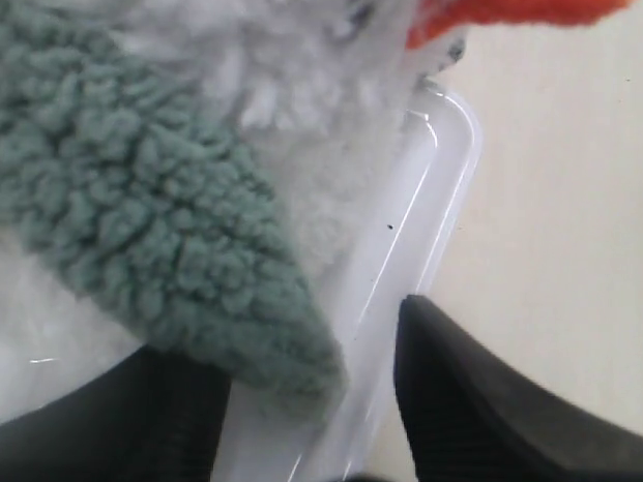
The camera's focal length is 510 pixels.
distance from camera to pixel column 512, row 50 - 29.5 cm
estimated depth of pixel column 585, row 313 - 23.1 cm
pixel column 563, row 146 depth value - 27.0 cm
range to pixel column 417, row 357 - 10.3 cm
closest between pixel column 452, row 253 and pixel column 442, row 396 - pixel column 442, row 396
